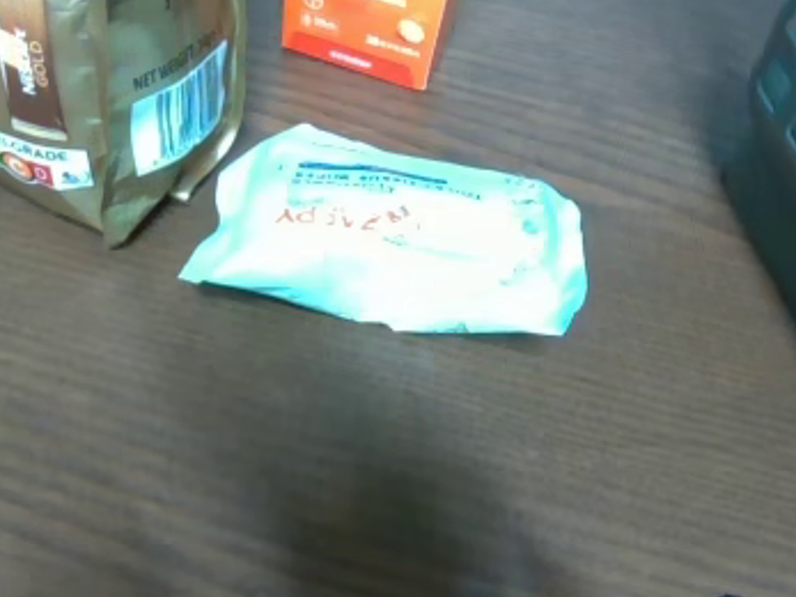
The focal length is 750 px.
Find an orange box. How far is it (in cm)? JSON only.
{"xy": [365, 3], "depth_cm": 30.1}
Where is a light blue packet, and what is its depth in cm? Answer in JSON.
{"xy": [418, 244], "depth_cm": 23.4}
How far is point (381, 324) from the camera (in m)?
0.25
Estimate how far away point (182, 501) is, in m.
0.21
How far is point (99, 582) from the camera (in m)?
0.19
